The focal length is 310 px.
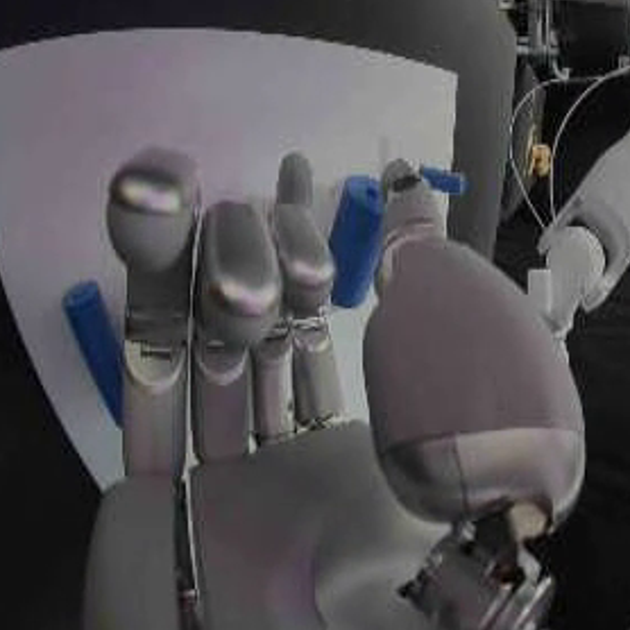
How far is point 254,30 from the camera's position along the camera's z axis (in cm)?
11.8

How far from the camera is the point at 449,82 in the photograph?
0.868ft

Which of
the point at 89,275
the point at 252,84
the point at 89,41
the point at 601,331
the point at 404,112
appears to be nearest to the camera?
the point at 89,41

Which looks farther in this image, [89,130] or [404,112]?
[404,112]

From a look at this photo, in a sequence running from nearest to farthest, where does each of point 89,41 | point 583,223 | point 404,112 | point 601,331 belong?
point 89,41, point 404,112, point 583,223, point 601,331

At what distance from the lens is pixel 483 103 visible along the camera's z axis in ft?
1.19

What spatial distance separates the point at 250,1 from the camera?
110 mm

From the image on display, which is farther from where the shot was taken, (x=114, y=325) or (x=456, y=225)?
(x=456, y=225)

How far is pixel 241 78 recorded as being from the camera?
0.398 feet

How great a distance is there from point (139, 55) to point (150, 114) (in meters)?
0.02

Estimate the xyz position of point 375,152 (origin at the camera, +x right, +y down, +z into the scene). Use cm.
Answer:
(4.3, -9.3, 20.4)

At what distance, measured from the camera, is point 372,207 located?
158 millimetres

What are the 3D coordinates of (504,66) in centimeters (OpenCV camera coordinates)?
(34.7, -35.4, 40.8)

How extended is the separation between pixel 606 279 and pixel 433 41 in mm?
331

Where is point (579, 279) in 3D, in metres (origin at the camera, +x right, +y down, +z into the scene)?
(0.315, -0.020, 0.280)

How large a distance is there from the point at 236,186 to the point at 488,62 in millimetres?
441

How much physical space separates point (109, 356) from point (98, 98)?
77 millimetres

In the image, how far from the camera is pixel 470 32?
10.88 inches

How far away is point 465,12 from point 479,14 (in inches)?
2.40

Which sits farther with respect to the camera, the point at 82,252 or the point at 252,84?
the point at 252,84

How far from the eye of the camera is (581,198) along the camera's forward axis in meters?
0.30

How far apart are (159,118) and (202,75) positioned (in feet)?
0.08

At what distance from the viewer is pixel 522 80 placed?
0.95 m
